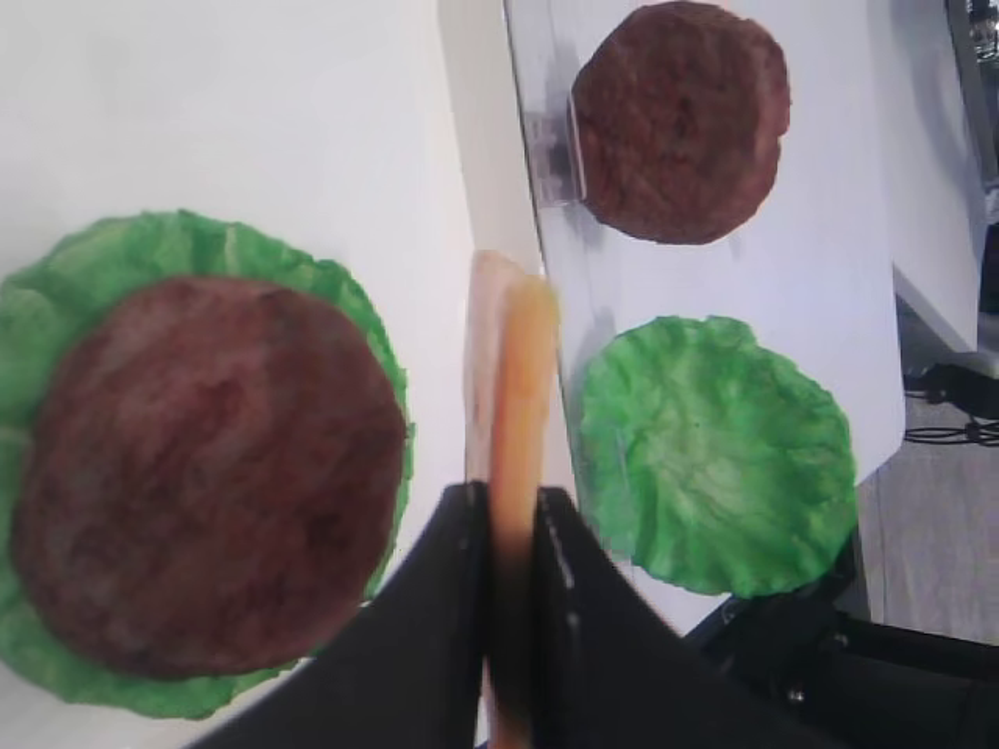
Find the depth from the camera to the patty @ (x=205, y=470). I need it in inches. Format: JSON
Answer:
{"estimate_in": 6.6}
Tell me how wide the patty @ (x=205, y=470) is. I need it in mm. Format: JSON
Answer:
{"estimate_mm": 84}
